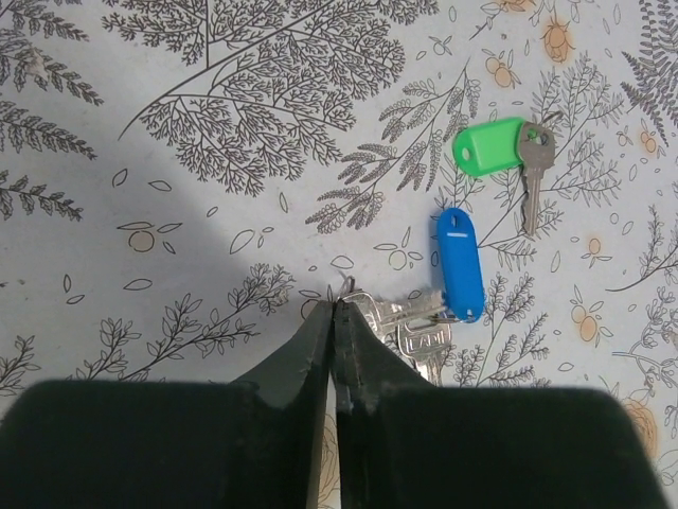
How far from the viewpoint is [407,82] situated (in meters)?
0.175

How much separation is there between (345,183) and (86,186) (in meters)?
0.088

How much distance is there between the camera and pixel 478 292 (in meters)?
0.173

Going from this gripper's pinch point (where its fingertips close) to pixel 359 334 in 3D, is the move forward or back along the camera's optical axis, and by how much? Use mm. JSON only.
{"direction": "back", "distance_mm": 41}

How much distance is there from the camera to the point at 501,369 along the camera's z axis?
184 mm

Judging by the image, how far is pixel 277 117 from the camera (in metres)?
0.152

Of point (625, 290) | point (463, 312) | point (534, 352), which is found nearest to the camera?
point (463, 312)

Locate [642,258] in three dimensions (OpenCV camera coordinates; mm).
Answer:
(166, -1, 225)

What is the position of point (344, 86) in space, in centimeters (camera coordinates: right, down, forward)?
(0.1, -6.9, 16.4)

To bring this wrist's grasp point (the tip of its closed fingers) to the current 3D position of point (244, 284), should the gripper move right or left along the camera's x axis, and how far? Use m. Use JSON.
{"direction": "left", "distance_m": 0.030}

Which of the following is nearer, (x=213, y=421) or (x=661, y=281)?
(x=213, y=421)

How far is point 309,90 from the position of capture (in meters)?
0.158

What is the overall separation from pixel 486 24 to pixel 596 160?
92mm

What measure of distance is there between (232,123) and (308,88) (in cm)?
3.3

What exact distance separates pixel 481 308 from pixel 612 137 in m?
0.135

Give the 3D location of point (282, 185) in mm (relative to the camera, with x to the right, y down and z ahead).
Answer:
(-22, -28, 152)

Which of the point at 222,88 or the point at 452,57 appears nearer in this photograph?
the point at 222,88

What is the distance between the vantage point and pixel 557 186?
0.204 metres

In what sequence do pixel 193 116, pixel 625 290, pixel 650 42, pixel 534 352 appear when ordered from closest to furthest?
1. pixel 193 116
2. pixel 534 352
3. pixel 625 290
4. pixel 650 42

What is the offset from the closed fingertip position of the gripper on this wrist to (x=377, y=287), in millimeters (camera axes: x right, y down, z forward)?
(18, -8, 14)

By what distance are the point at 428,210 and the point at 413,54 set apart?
68 mm

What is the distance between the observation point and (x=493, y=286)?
0.185m

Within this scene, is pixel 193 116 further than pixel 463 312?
No

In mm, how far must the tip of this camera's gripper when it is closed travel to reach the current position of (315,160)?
57

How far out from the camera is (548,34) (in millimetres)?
209

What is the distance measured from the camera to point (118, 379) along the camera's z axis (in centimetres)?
12.8

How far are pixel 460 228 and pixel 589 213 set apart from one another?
0.286 feet
